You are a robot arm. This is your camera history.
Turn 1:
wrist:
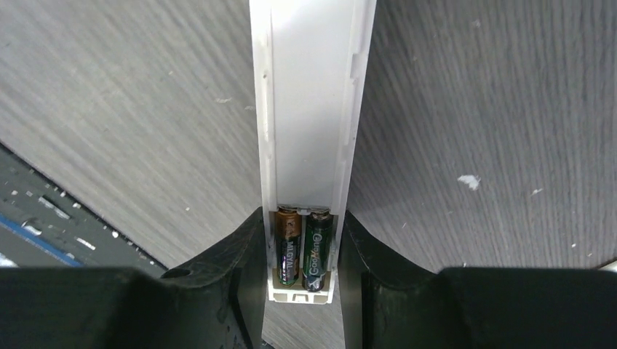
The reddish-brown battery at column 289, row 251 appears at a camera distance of 4.8 in.
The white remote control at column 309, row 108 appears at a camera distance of 3.6 in.
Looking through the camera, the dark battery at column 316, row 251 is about 4.7 in away.
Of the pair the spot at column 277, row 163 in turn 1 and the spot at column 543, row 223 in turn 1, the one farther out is the spot at column 543, row 223 in turn 1.
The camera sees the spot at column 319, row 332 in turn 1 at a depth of 9.8 in.
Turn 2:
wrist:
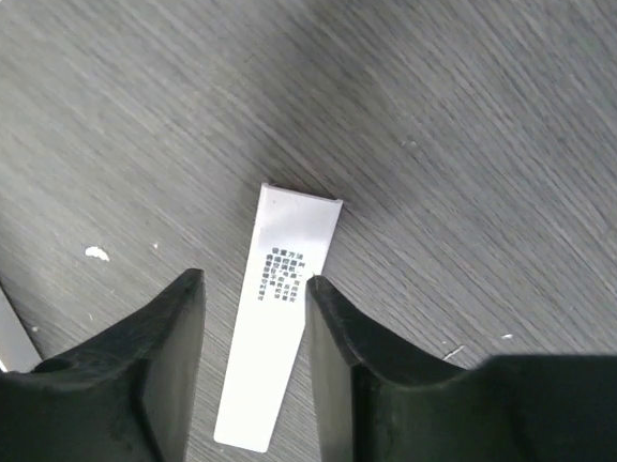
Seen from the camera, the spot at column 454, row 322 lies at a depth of 7.6 in.
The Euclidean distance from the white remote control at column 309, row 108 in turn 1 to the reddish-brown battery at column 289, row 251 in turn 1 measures 2.2 in.
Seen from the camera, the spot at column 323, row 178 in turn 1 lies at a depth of 4.2 in.
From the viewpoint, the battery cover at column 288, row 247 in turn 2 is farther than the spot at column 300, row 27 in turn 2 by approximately 1.3 in.
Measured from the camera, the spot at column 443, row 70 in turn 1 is 4.0 in away.
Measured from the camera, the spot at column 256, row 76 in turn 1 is 3.5 in away.
